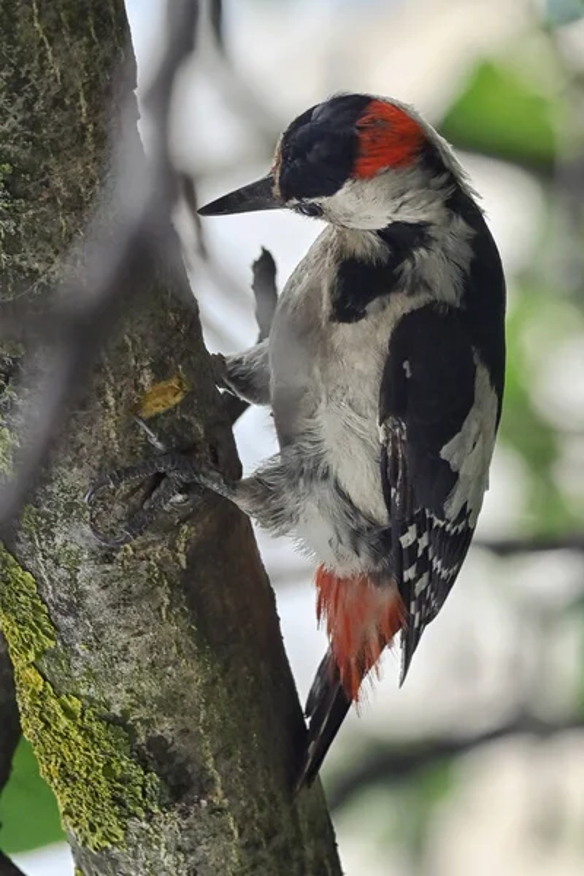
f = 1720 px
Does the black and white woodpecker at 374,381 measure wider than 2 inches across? yep
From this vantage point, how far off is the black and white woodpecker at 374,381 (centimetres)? 51.1
